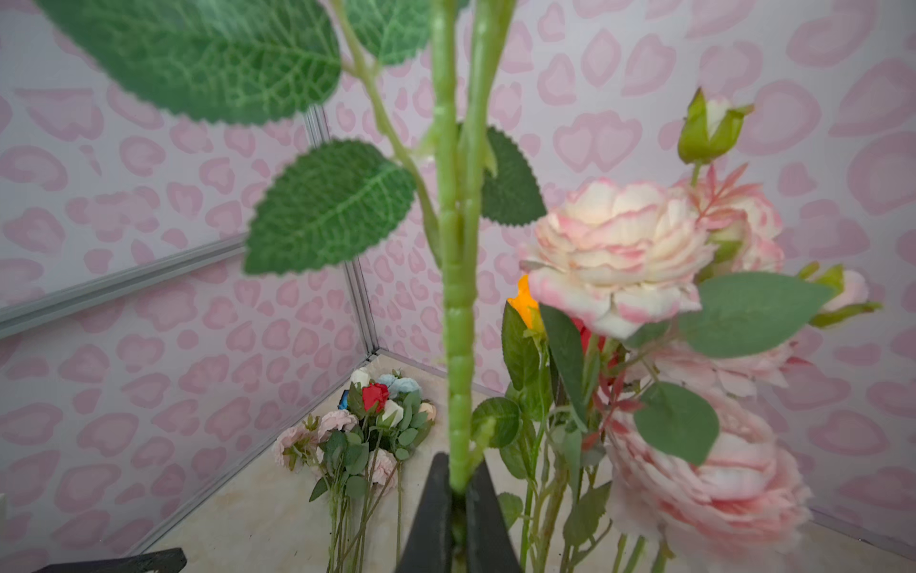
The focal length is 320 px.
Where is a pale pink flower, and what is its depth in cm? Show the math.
Location: (615, 259)
Edges: (589, 183), (643, 323)
Size in the image = sqrt((643 - 589)^2 + (323 - 183)^2) = 150 px
Actual size ≈ 5.3 cm
Depth = focal length * actual size / size in the image = 320 * 5.3 / 150 = 11.3 cm
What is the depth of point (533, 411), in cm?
23.9
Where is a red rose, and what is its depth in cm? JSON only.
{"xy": [377, 390], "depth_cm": 63.1}
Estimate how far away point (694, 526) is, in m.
0.12
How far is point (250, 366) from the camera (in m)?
0.72
